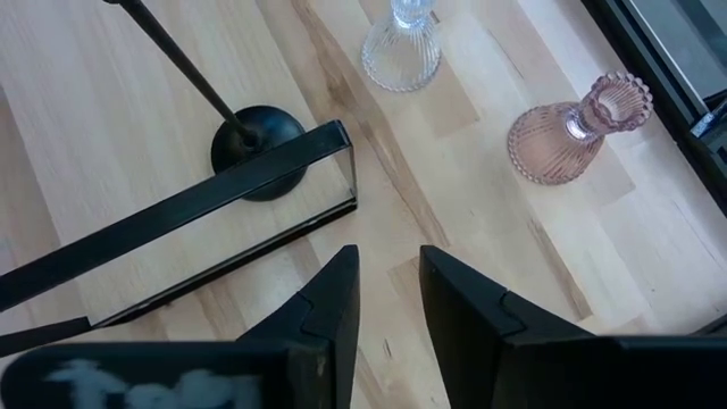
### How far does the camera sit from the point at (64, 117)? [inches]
10.7

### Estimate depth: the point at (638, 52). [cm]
31.2

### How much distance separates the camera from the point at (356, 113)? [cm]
32.1

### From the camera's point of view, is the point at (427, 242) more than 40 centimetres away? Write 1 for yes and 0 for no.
0

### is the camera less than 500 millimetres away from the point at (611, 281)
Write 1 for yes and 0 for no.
1

